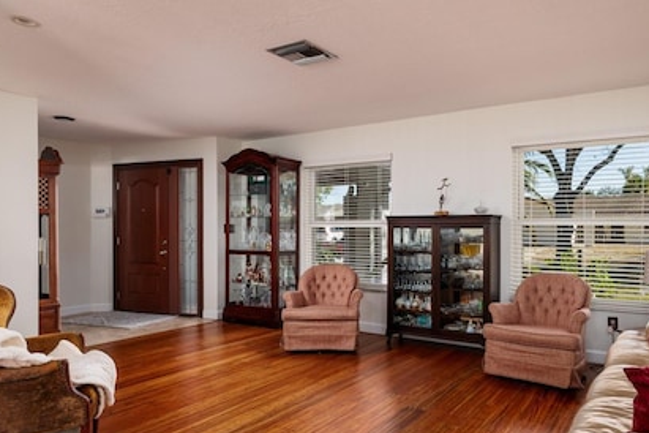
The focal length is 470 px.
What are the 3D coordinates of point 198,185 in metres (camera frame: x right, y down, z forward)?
(-1.74, -0.42, 7.08)

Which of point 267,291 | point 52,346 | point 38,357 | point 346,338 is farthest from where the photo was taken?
point 267,291

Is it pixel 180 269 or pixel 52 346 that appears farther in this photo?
pixel 180 269

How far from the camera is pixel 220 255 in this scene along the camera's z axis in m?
6.82

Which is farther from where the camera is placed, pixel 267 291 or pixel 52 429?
pixel 267 291

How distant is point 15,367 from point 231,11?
214 centimetres

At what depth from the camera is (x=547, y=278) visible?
13.3 ft

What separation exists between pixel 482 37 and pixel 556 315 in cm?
242

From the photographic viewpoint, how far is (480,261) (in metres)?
4.59

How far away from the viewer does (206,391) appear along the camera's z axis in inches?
146

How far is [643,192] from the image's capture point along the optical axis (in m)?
3.94

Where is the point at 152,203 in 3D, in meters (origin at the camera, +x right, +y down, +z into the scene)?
(-2.47, -0.18, 7.43)

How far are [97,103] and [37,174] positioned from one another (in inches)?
35.6

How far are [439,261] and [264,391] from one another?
218cm

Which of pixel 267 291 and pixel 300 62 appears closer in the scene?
pixel 300 62

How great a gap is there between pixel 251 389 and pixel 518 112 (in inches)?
142

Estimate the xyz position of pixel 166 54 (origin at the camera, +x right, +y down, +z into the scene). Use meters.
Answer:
(-1.12, -1.18, 3.72)

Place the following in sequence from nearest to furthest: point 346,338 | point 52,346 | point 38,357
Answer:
point 38,357, point 52,346, point 346,338

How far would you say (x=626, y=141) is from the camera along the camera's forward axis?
13.2ft

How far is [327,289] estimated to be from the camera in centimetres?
531

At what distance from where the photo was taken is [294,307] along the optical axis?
5049mm

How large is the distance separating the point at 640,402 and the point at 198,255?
634cm

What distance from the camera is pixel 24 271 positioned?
16.5ft
